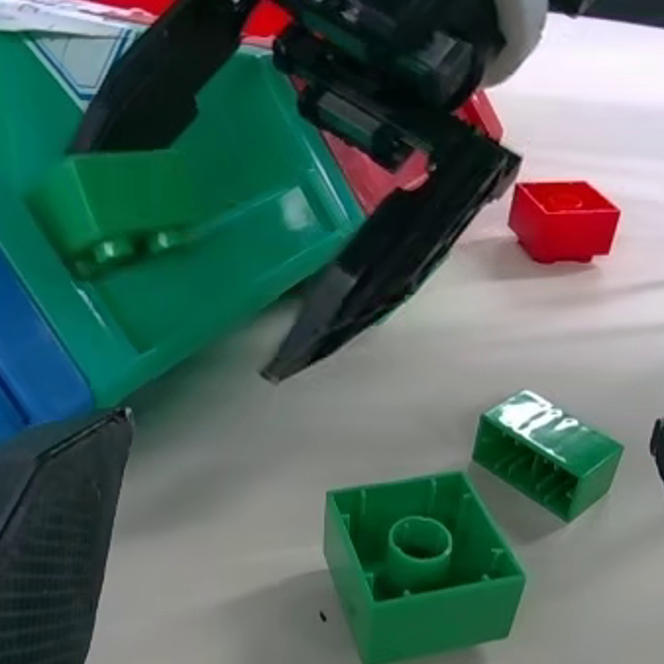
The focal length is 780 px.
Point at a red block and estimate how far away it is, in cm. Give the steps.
Location: (562, 217)
Endpoints: (509, 222), (617, 222)
Apparent size = 617 − 509 = 108 px
Actual size ≈ 4.2 cm
Distance from the camera = focal length × actual size ÷ apparent size = 780 × 4.2 ÷ 108 = 30.3 cm
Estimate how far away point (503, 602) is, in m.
0.150
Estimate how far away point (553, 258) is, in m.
0.305
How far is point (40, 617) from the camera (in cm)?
7.2
